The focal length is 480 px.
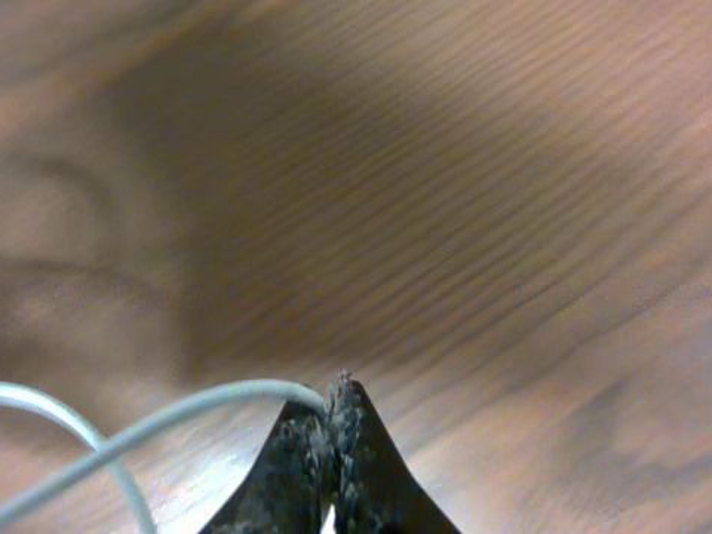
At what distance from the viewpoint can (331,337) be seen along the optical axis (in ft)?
0.54

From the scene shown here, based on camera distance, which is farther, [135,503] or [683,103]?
[683,103]

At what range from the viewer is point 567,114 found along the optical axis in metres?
0.19

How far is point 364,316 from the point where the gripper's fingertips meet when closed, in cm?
7.6

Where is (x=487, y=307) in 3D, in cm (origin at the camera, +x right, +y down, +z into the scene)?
(4.6, 1.4, 17.3)

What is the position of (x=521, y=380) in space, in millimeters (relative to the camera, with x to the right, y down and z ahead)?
(57, 39, 171)

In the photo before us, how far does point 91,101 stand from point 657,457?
23.6 centimetres

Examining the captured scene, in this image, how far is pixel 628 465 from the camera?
0.563 feet

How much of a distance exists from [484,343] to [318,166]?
0.09 metres

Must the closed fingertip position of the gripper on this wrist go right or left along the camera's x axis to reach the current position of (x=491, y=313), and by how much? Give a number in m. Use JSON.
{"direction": "right", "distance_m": 0.055}

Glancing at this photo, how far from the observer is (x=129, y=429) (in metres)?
0.15

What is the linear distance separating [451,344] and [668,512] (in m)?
0.09

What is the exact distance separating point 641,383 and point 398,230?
0.10 meters

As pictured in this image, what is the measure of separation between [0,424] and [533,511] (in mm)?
179

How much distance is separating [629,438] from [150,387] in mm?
165

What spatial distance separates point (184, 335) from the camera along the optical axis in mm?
159

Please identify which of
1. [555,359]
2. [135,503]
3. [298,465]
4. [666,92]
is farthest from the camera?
[666,92]

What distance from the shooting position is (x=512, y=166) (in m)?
0.18

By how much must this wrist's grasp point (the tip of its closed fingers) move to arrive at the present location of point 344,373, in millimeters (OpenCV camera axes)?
(4, 2, 69)

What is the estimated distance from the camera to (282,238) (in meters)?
0.17

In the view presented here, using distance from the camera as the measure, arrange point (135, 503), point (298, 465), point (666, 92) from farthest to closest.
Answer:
1. point (666, 92)
2. point (135, 503)
3. point (298, 465)

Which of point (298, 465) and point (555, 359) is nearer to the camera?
point (298, 465)

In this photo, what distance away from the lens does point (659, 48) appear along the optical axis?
197mm

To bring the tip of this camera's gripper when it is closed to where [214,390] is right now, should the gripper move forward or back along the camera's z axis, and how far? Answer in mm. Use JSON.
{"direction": "forward", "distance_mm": 63}

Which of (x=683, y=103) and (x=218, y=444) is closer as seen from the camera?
(x=218, y=444)

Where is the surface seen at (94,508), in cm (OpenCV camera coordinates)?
(-8.4, 7.8, 14.8)

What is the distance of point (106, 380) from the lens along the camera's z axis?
0.15 metres
